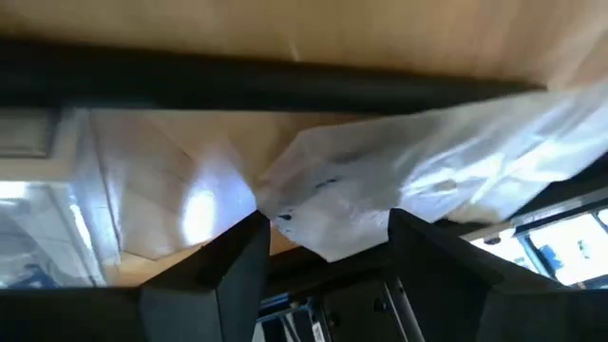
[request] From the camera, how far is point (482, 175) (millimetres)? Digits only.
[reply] 116
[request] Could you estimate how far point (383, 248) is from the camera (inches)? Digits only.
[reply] 5.9
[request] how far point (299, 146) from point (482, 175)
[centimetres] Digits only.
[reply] 7.7
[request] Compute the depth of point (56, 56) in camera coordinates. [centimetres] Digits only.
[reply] 4.7
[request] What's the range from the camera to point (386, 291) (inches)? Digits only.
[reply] 5.4
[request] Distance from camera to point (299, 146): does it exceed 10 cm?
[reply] No
